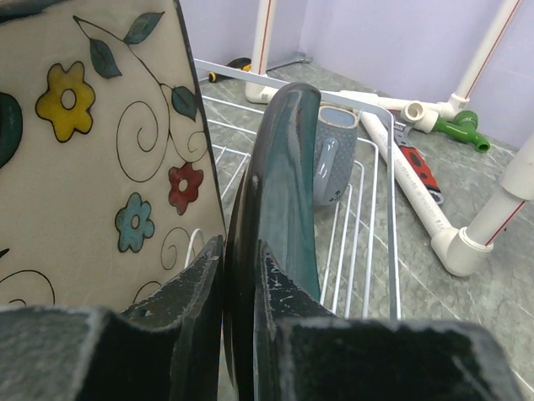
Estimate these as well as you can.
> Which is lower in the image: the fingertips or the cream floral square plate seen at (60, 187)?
the fingertips
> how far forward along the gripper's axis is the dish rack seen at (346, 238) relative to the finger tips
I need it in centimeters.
14.4 centimeters
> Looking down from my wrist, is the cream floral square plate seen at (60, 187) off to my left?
yes
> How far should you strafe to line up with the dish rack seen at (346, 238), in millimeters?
right 102 millimeters
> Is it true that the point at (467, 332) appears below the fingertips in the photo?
yes
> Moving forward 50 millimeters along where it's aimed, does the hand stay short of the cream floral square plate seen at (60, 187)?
no
